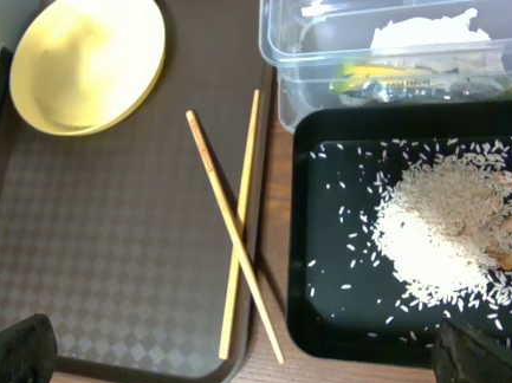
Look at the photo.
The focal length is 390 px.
Input: You're trying to reach the dark brown plastic serving tray at <98, 247>. Move left or right? Answer in a sentence.
Output: In the photo, the dark brown plastic serving tray at <98, 247> is found to the left of the gripper.
Input: Should the end effector go left or right so it's aligned with the shallow black rectangular tray at <338, 317>? Answer in a sentence.
Output: The lateral correction needed for the shallow black rectangular tray at <338, 317> is to the right.
Input: Work out how far left or right the thin wooden chopstick at <227, 216> is from the claw. Roughly is fine. Answer in a sentence.
Output: I need to move sideways to line up with the thin wooden chopstick at <227, 216>, and the move is 1 cm left.
